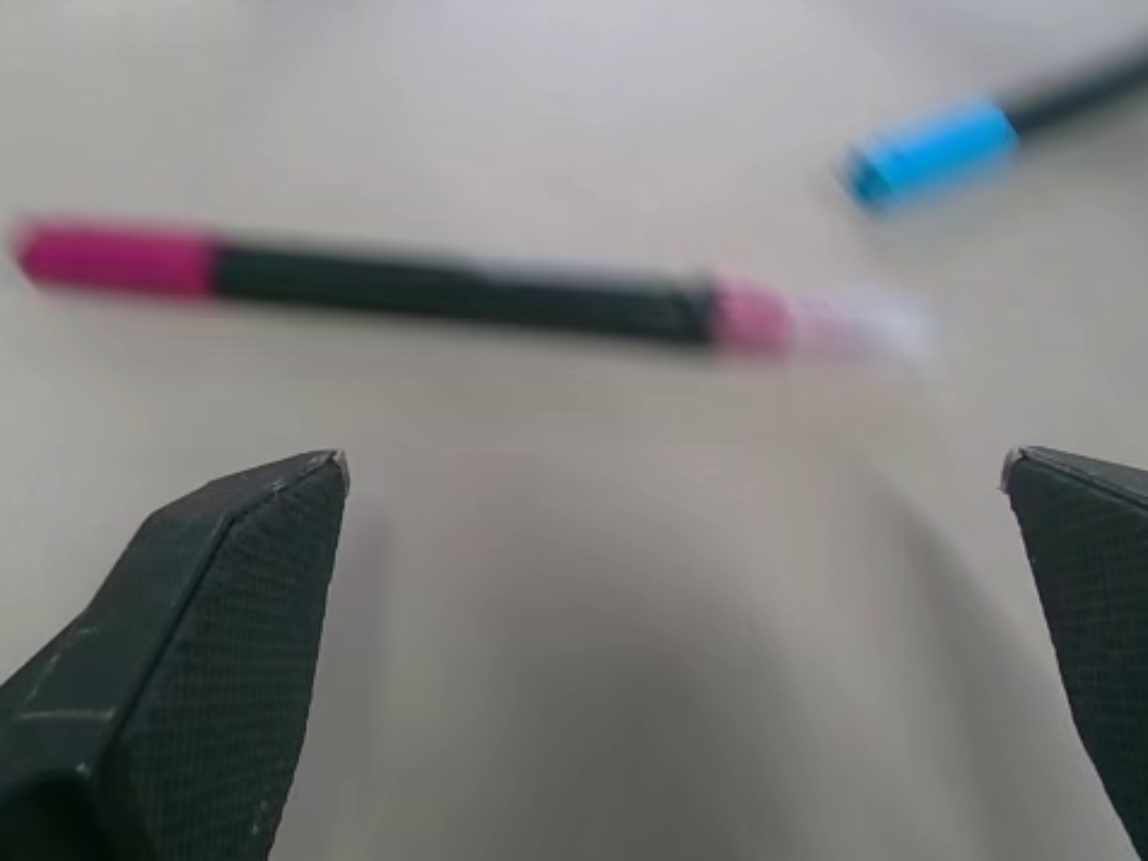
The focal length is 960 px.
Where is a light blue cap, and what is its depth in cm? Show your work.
Position in the image: (941, 150)
Edge pixels: (920, 124), (940, 181)
Size in the image = √((940 - 920)² + (181 - 124)²) = 60 px
Real size ≈ 1.1 cm
Distance = focal length · real size / size in the image = 960 · 1.1 / 60 = 17.6 cm
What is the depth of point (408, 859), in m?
0.095
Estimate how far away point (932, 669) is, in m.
0.111
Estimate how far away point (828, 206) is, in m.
0.170
